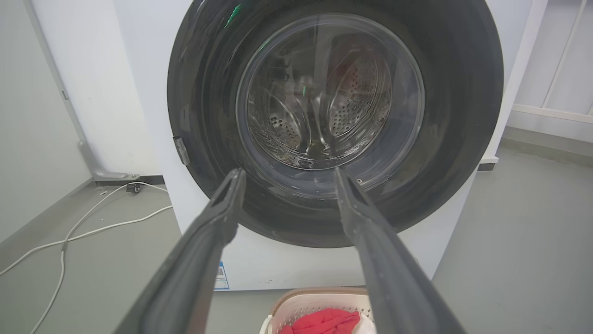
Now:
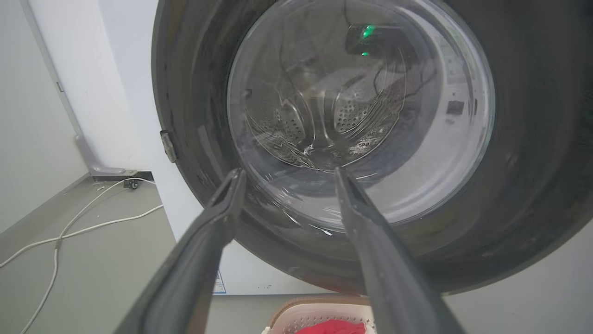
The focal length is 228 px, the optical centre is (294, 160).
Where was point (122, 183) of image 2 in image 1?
[125, 188]
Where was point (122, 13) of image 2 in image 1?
[141, 32]
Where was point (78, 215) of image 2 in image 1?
[82, 219]
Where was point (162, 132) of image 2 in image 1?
[175, 138]
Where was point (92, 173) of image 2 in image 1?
[95, 178]
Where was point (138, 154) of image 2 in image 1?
[140, 159]
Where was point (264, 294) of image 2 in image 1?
[265, 289]
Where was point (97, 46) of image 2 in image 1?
[103, 55]
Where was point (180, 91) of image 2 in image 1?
[193, 101]
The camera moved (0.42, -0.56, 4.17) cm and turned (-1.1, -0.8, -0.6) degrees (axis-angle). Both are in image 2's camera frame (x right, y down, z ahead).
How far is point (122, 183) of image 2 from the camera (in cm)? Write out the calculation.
Same point in image 1: (125, 188)
Lens distortion: small
Corrected for the turn = (125, 188) rotated by (1.1, 0.8, 0.6) degrees = (130, 182)
Parallax in x = 130 - 122 = 8 px, too small to triangulate
Depth by eye ≈ 106.7 cm
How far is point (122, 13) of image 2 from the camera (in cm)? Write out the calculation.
Same point in image 1: (141, 32)
Lens distortion: too large to triangulate
Depth by eye ≈ 27.7 cm
